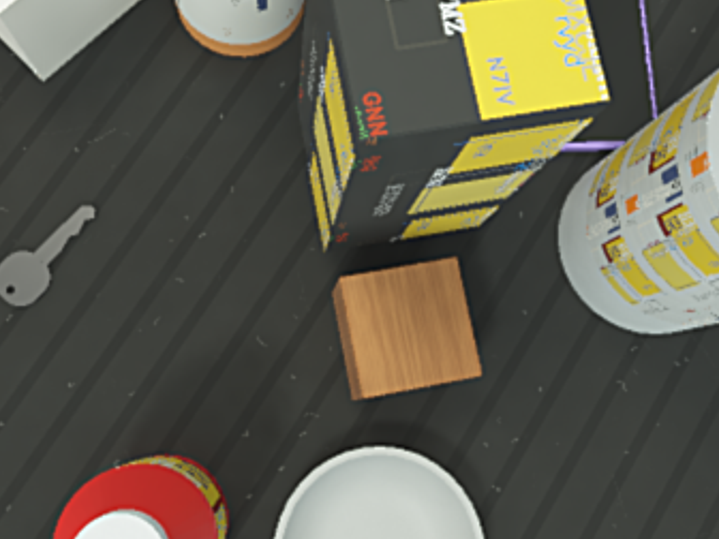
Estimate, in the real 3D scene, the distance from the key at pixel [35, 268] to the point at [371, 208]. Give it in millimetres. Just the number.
166

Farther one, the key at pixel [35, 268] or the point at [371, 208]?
key at pixel [35, 268]

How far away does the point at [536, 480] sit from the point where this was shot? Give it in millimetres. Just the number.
424

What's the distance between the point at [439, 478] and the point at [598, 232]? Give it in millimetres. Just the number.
124

